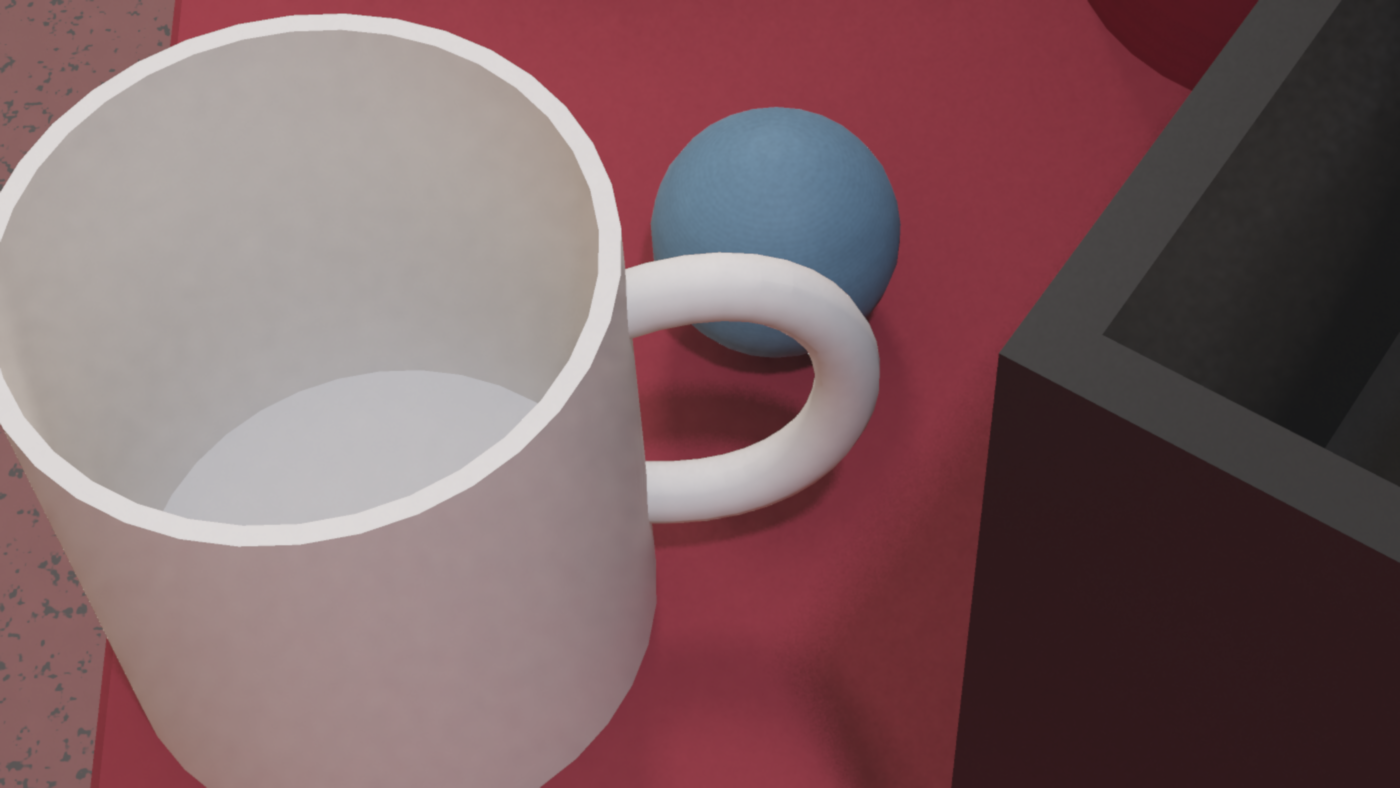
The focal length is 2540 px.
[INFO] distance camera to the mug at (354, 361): 44.1cm
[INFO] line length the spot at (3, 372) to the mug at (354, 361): 10.5cm
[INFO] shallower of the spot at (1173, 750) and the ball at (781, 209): The spot at (1173, 750)
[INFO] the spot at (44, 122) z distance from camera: 153.6cm
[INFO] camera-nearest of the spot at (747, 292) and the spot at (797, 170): The spot at (747, 292)
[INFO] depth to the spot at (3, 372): 34.2cm
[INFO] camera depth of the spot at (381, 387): 44.3cm
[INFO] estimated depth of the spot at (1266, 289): 30.9cm
